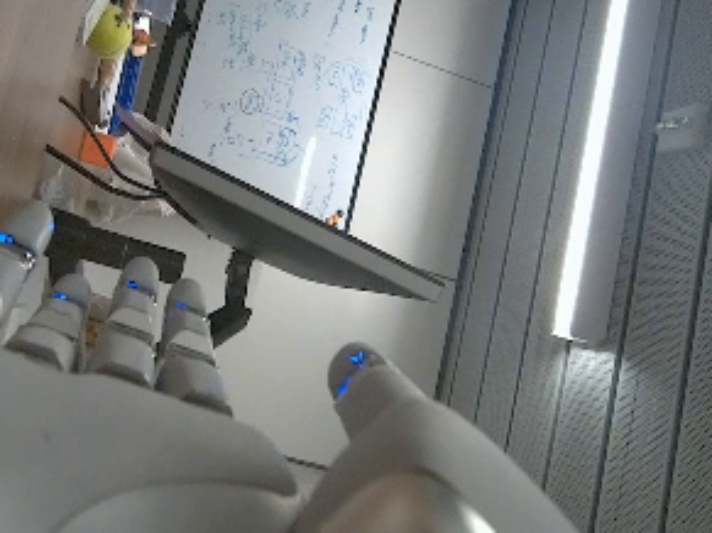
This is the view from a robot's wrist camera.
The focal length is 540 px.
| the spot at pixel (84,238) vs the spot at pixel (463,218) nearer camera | The spot at pixel (84,238) |
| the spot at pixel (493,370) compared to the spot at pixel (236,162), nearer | The spot at pixel (236,162) |
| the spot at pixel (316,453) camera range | 240 centimetres |
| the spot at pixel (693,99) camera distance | 197 centimetres |
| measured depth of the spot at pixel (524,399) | 230 centimetres |
